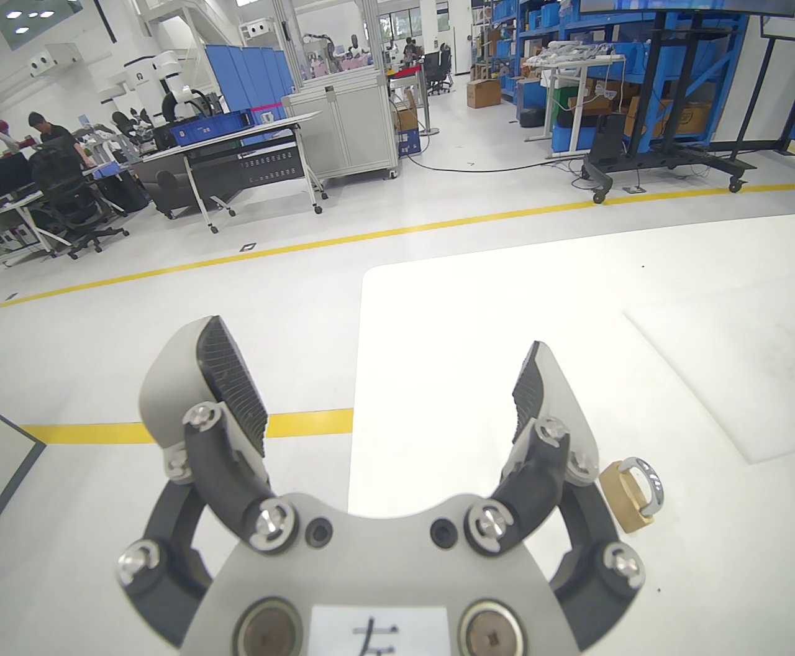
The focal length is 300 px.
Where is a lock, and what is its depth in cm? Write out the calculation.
Pixel: (626, 493)
Edges: (618, 461), (650, 523)
Apparent size = sqrt((650 - 618)**2 + (523 - 461)**2) = 70 px
Physical size ~ 4.5 cm
Depth = focal length * physical size / apparent size = 300 * 4.5 / 70 = 19.3 cm
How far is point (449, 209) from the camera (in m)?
2.083
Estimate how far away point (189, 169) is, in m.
2.301
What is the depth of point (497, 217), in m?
1.901
